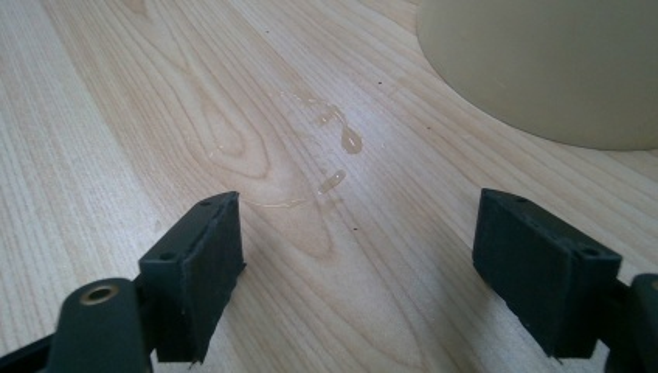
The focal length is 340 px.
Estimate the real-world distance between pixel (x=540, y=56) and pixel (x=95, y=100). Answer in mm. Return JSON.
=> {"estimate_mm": 166}
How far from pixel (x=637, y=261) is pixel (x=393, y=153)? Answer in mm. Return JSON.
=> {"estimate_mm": 82}
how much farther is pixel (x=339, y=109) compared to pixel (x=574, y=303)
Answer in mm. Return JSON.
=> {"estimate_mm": 76}
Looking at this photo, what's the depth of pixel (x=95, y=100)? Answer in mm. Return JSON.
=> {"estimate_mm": 138}
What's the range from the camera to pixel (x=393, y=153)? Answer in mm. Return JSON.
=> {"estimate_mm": 124}
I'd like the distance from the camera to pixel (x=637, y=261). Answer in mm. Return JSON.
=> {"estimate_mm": 103}
